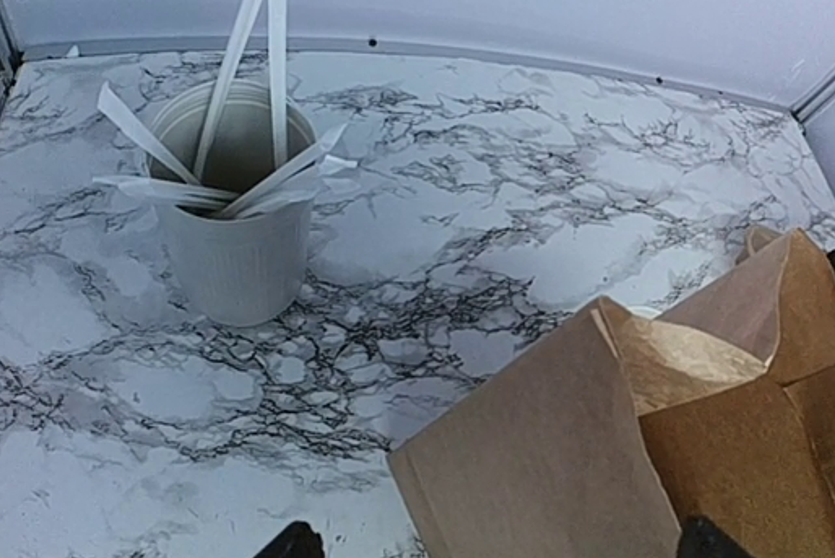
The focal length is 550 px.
1. In the frame, is the brown paper bag at column 741, row 409 to the right or to the left of the lidless white cup at column 241, row 269?
1) right
2) left
1)
2. Hey, if I nudge the gripper 30 cm forward, are the fingertips going to end up short of the lidless white cup at column 241, row 269?
1) Yes
2) No
2)
3. Camera-relative depth: does the brown paper bag at column 741, row 409 move closer or farther to get to the lidless white cup at column 241, row 269?
1) farther
2) closer
1)
4. With the lidless white cup at column 241, row 269 as the fixed target, is the brown paper bag at column 741, row 409 moved down or up in the image?
1) down
2) up
2)
